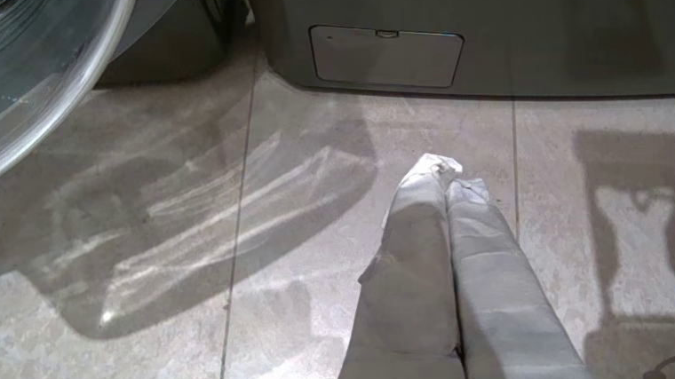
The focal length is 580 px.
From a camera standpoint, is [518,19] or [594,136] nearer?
[518,19]

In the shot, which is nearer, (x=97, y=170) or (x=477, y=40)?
(x=477, y=40)

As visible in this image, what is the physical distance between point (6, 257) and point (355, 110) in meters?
0.444

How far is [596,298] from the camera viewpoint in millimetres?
648

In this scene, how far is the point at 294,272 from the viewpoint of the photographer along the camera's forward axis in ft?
2.221

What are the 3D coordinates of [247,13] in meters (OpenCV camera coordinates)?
(-0.116, -0.231, 0.791)

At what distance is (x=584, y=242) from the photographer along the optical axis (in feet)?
2.201

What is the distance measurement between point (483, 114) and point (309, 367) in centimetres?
37.6

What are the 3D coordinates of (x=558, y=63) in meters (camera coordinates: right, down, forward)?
(0.251, -0.143, 0.646)

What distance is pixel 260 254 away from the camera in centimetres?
68.6

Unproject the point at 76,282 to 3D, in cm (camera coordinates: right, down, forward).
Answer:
(-29.6, 10.8, 68.6)

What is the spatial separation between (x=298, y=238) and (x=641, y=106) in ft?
1.547

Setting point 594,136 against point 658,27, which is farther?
point 594,136

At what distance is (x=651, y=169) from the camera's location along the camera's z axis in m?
0.697

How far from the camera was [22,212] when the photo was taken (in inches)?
28.25

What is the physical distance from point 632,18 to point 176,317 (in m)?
0.583

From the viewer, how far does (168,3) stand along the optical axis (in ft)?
1.269

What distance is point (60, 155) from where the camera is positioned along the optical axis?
0.739 meters

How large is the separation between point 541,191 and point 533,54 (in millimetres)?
167

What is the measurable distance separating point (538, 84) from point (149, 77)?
476mm

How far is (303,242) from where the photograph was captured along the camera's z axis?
0.689 m
